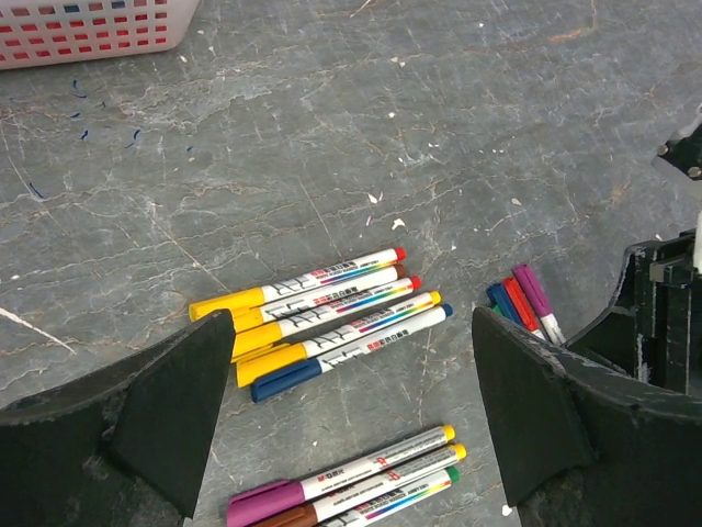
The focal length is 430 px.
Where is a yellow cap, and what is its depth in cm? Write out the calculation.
Pixel: (252, 368)
Opposite edges: (237, 374), (301, 345)
Size in pixels = √((301 − 237)² + (374 − 345)²) = 70 px
Actual size ≈ 3.9 cm
Distance from the camera = focal length × actual size ÷ size in pixels = 430 × 3.9 ÷ 70 = 24.0 cm
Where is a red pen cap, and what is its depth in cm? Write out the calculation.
Pixel: (510, 282)
Opposite edges: (507, 278), (534, 329)
Size in pixels = √((534 − 507)² + (329 − 278)²) = 58 px
Actual size ≈ 4.2 cm
Distance from the camera = focal length × actual size ÷ size in pixels = 430 × 4.2 ÷ 58 = 31.1 cm
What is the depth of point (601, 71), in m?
0.436
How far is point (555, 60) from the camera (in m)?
0.416
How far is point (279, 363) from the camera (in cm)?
24.3
